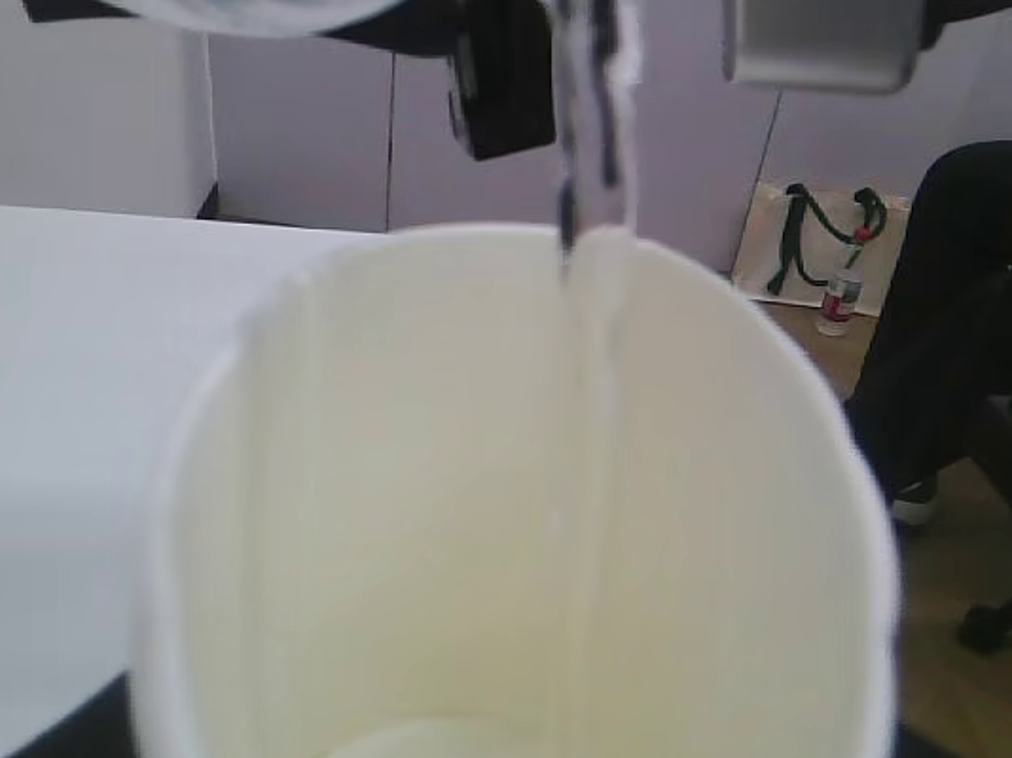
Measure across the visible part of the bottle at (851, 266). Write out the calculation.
True size ≈ 25.1 cm
Endpoints: (829, 334), (864, 228)
Size in pixels = √((864 − 829)² + (334 − 228)²) = 112 px
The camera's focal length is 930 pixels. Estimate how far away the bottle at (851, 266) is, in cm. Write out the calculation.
Distance = focal length × true size / size in pixels = 930 × 25.1 / 112 = 208.4 cm
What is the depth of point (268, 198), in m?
1.969
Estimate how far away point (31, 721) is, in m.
0.222
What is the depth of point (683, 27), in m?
1.919
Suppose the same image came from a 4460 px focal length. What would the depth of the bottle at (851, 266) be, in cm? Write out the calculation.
Distance = focal length × true size / size in pixels = 4460 × 25.1 / 112 = 999.5 cm
